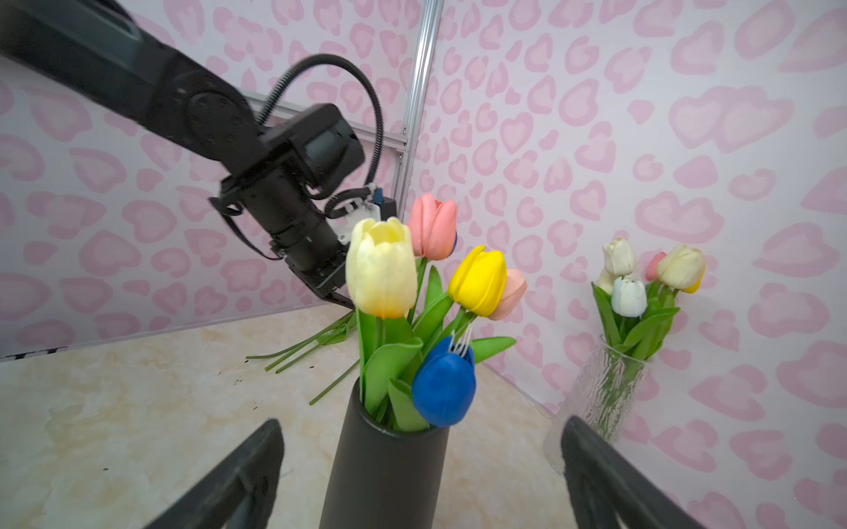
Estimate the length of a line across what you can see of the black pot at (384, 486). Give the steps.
Real size: about 7.3 cm
Edges: (336, 454), (441, 475)
Size in the image = sqrt((441 - 336)^2 + (475 - 454)^2) = 107 px
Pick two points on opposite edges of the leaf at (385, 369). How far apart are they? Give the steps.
Real size: about 1.8 cm
Edges: (369, 359), (396, 377)
Size in the image = sqrt((396 - 369)^2 + (377 - 359)^2) = 32 px
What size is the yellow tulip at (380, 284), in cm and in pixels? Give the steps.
Real size: about 4.1 cm
Edges: (379, 222), (382, 318)
Size in the image = sqrt((382 - 379)^2 + (318 - 222)^2) = 96 px
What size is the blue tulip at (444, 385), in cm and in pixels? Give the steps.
Real size: about 3.7 cm
Edges: (428, 421), (459, 356)
Size in the image = sqrt((459 - 428)^2 + (421 - 356)^2) = 72 px
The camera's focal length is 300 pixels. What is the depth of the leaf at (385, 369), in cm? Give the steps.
Depth = focal length * real size / size in the image = 300 * 1.8 / 32 = 16.9 cm
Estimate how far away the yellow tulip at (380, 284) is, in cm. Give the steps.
Depth = focal length * real size / size in the image = 300 * 4.1 / 96 = 12.8 cm
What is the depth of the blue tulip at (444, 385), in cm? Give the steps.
Depth = focal length * real size / size in the image = 300 * 3.7 / 72 = 15.4 cm
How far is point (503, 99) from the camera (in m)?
0.622
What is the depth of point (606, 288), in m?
0.402
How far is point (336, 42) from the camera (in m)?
0.619
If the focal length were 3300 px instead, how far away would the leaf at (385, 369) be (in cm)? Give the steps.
Depth = focal length * real size / size in the image = 3300 * 1.8 / 32 = 185.6 cm
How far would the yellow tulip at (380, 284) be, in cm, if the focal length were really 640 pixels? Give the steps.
Depth = focal length * real size / size in the image = 640 * 4.1 / 96 = 27.3 cm
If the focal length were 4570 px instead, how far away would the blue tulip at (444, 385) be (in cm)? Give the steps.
Depth = focal length * real size / size in the image = 4570 * 3.7 / 72 = 234.8 cm
